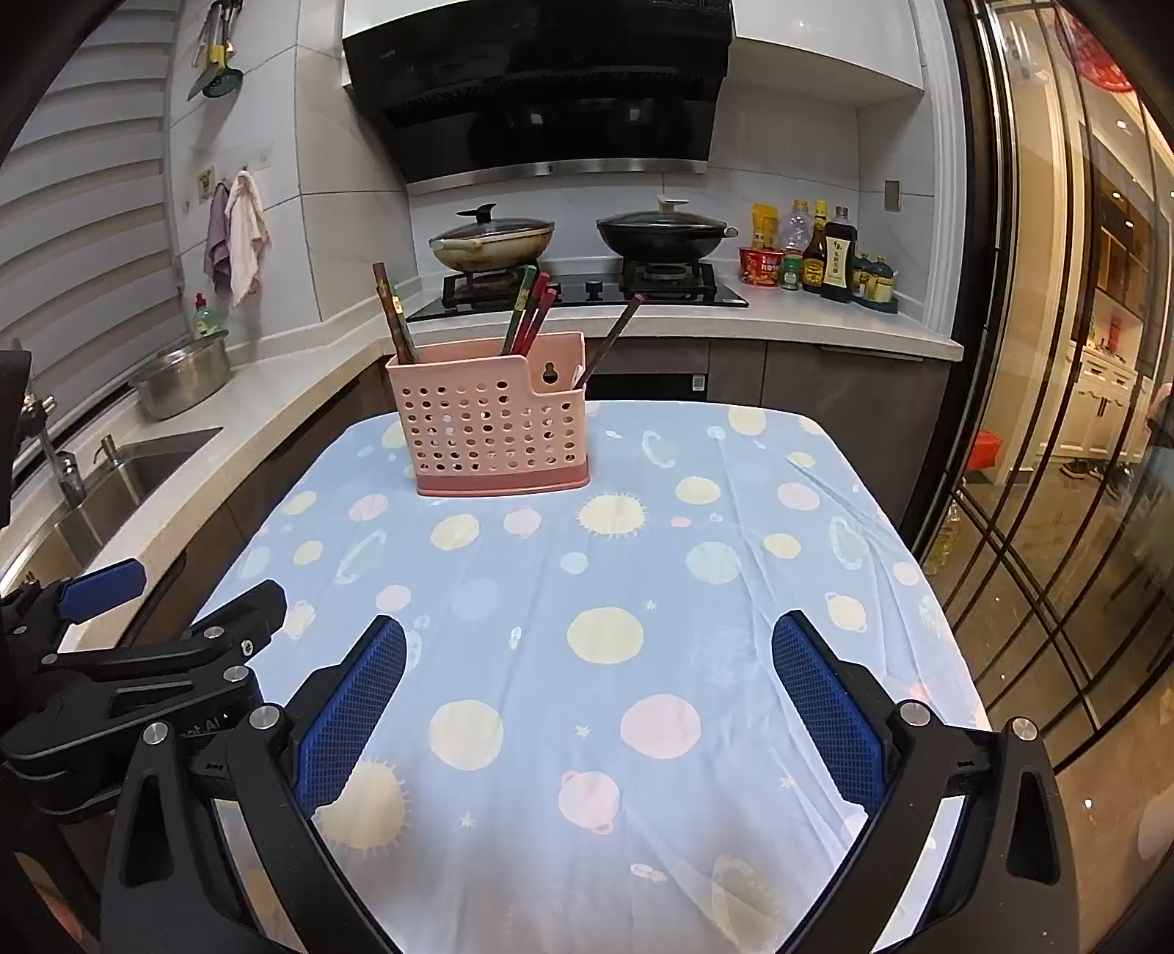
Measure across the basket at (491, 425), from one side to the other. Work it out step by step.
Actual size ≈ 15.8 cm
Edges: (484, 339), (497, 494)
Size in pixels = sqrt((497 - 484)^2 + (494 - 339)^2) = 156 px
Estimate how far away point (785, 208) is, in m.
1.117
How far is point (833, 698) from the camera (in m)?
0.071
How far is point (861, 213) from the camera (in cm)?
107.0
